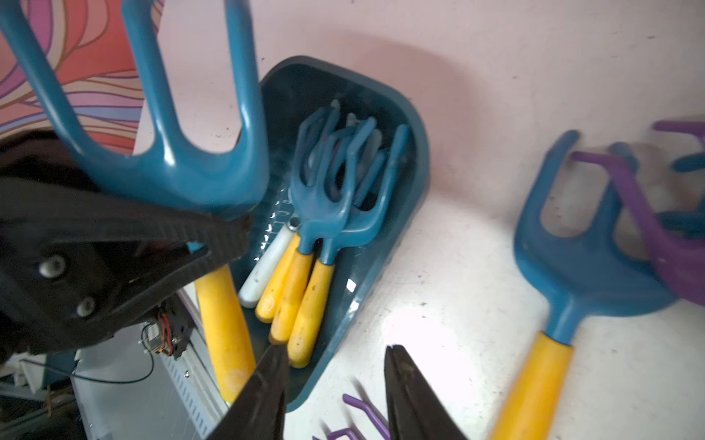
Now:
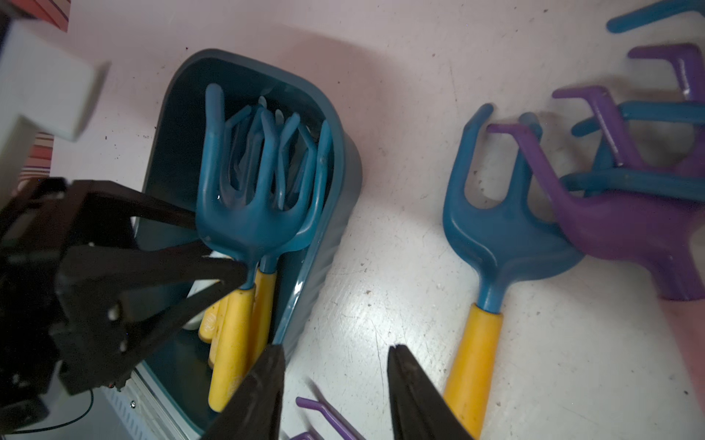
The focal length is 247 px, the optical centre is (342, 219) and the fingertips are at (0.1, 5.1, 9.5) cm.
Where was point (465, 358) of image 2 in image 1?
[527, 384]
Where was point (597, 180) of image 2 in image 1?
[701, 222]
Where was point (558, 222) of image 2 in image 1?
[649, 260]
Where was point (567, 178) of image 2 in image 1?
[664, 215]
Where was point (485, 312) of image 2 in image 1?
[554, 341]
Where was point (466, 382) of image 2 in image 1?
[526, 409]
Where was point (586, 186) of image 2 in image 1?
[689, 227]
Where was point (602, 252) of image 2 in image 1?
[701, 298]
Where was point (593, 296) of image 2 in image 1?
[686, 344]
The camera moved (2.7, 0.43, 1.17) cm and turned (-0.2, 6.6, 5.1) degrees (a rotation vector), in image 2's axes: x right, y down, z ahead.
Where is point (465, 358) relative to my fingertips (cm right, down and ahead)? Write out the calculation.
In image 1: (527, 384)
Lens distortion: small
Without the rotation = (527, 384) rotated by (0.2, -6.6, -5.1) degrees = (498, 356)
Shift in x = 498 - 465 = 33 px
Pixels from centre = 498 - 342 = 156 px
Depth = (focal length * move right - pixels from centre * move ahead) / shift = (247 * 2.7 - 156 * 1.17) / 33 = (666.9 - 182.52) / 33 = 484.38 / 33 = 14.7 cm
Right of the camera ~ 7.4 cm
Down from the camera ~ 7.7 cm
From the fingertips = (right, down, depth) - fingertips = (7.4, 7.7, 14.7) - (0.1, 5.1, 9.5) = (7.3, 2.6, 5.2) cm
Between the fingers? no
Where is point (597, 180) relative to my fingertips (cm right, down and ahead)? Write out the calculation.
In image 1: (701, 222)
Lens distortion: small
Without the rotation = (701, 222) rotated by (0.2, -6.6, -5.1) degrees = (624, 194)
Shift in x = 624 - 597 = 27 px
Pixels from centre = 624 - 342 = 282 px
Depth = (focal length * move right - pixels from centre * move ahead) / shift = (247 * 2.7 - 282 * 1.17) / 27 = (666.9 - 329.94) / 27 = 336.96 / 27 = 12.5 cm
Right of the camera ~ 13.0 cm
Down from the camera ~ -1.8 cm
From the fingertips = (right, down, depth) - fingertips = (13.0, -1.8, 12.5) - (0.1, 5.1, 9.5) = (12.9, -6.9, 3.0) cm
Between the fingers? no
